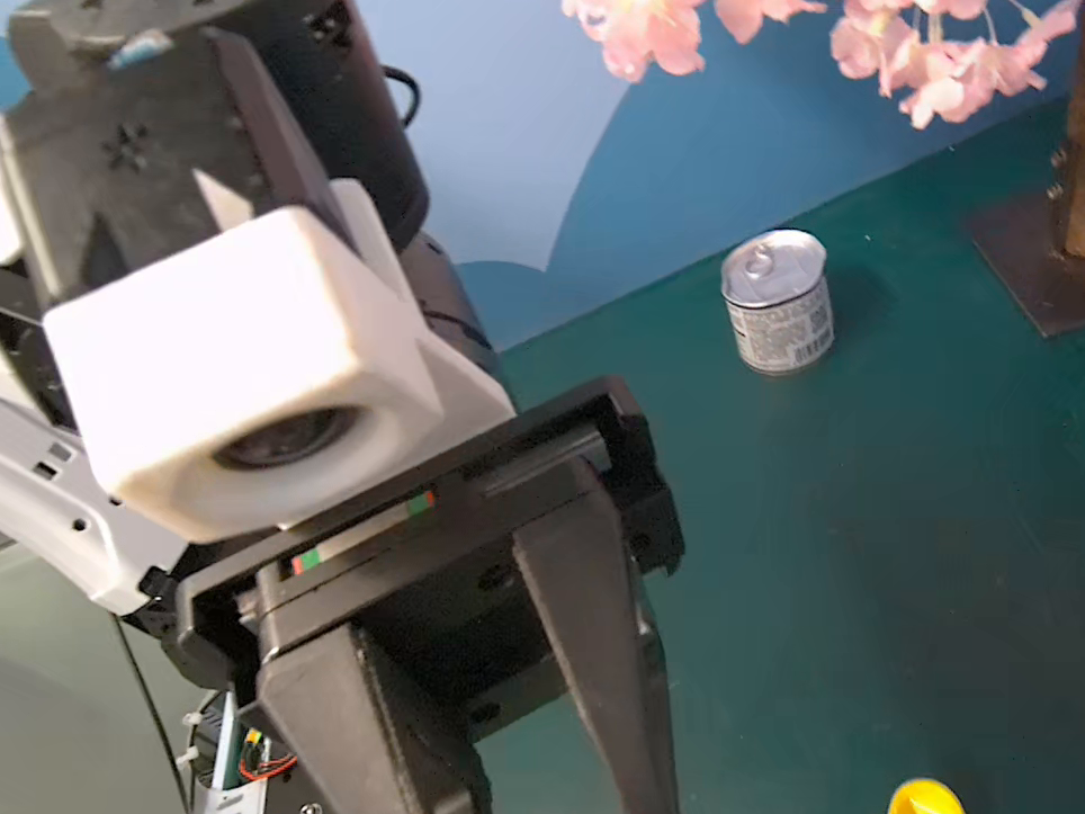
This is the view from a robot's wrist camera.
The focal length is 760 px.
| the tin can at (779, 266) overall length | 4 in. |
